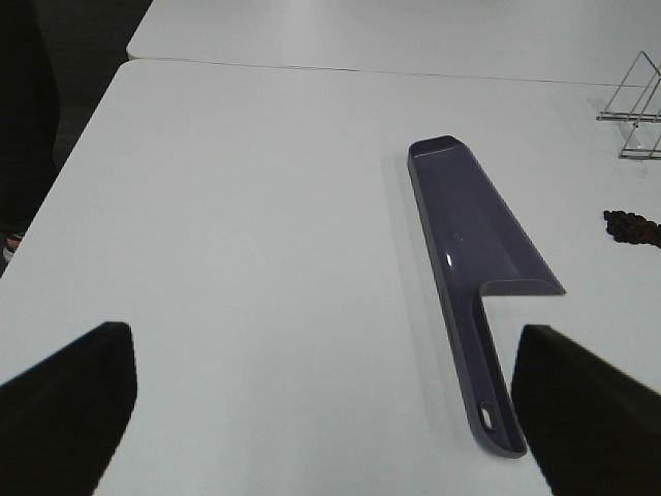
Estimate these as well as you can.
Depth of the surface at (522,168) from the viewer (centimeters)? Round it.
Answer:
~57 centimeters.
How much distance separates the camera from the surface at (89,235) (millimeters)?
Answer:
~474 millimeters.
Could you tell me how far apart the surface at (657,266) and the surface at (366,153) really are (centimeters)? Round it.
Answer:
~30 centimeters.
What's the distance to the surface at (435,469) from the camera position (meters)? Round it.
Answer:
~0.35 meters.
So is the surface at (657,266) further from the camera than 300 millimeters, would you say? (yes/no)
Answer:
Yes.
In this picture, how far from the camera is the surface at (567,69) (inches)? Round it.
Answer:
~28 inches.
